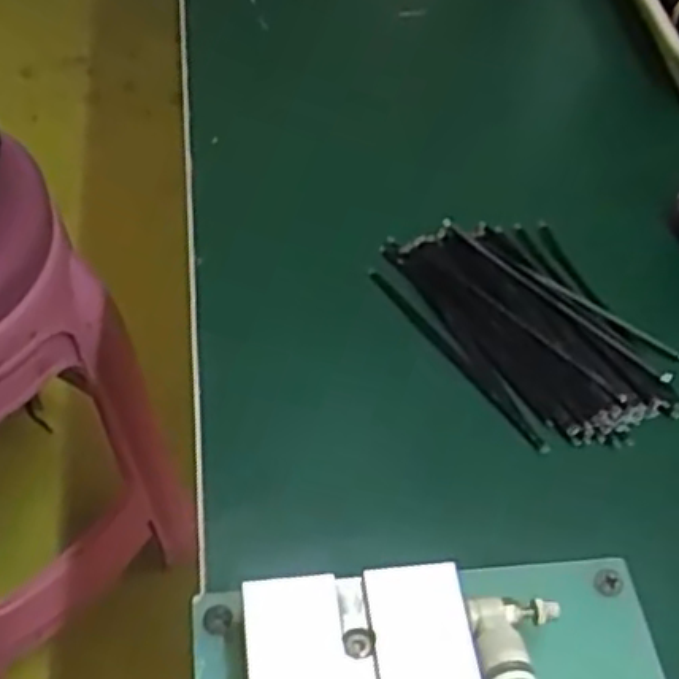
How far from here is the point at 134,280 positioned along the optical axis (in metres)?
1.718

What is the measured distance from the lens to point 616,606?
259 millimetres

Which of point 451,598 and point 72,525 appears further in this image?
point 72,525

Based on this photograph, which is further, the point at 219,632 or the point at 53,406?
the point at 53,406

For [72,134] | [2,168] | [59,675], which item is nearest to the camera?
[2,168]

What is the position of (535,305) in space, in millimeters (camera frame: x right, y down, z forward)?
(70, -12, 349)

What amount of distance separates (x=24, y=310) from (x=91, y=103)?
1.092 metres

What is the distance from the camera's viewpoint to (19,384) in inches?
30.03

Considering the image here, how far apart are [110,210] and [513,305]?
4.804 feet

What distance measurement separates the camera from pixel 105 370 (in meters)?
0.886

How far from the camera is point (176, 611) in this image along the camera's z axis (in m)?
1.100

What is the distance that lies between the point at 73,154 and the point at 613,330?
1.544m

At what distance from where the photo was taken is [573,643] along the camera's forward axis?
0.249 meters

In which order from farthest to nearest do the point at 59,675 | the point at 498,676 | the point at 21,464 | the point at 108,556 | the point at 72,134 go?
the point at 72,134 > the point at 21,464 > the point at 59,675 > the point at 108,556 > the point at 498,676

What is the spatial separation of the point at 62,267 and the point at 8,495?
537mm

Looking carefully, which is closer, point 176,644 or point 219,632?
point 219,632

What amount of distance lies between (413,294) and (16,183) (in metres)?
0.495

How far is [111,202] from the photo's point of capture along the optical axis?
172.4cm

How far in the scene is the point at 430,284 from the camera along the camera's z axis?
1.182 feet

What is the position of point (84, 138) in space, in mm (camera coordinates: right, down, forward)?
(-445, -350, 1738)

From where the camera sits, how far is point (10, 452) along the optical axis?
4.016ft

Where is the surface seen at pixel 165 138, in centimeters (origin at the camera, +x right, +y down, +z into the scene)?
(-29.9, -34.4, 170.8)

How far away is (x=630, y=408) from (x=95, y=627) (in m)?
0.897
